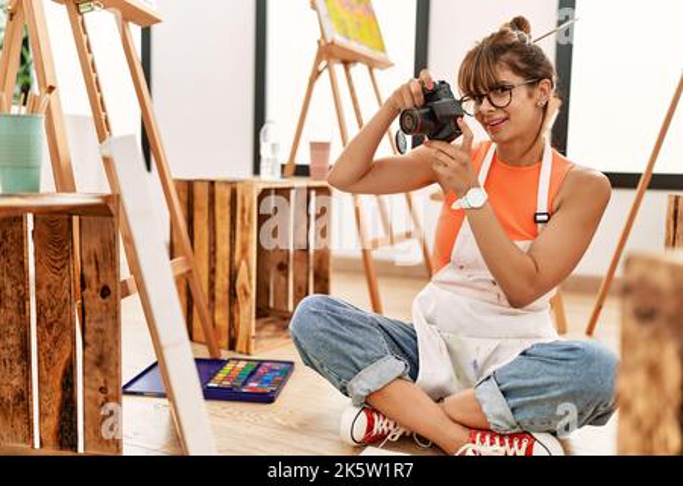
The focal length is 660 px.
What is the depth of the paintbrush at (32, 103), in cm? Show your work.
Edges: (34, 91), (29, 114)
Physical size across the view ≈ 3.5 cm
Size in the image = √((34 − 29)² + (114 − 91)²) = 24 px
Depth = focal length × physical size ÷ size in the image = 660 × 3.5 ÷ 24 = 96.2 cm
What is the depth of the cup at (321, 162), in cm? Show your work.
Edges: (320, 141), (320, 179)
Physical size across the view ≈ 12.7 cm
Size in the image = 179 − 141 = 38 px
Depth = focal length × physical size ÷ size in the image = 660 × 12.7 ÷ 38 = 220.6 cm
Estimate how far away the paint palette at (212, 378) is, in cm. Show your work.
Edges: (136, 374), (286, 383)
Physical size across the view ≈ 34.6 cm
Size in the image = √((286 − 136)² + (383 − 374)²) = 150 px
Depth = focal length × physical size ÷ size in the image = 660 × 34.6 ÷ 150 = 152.2 cm
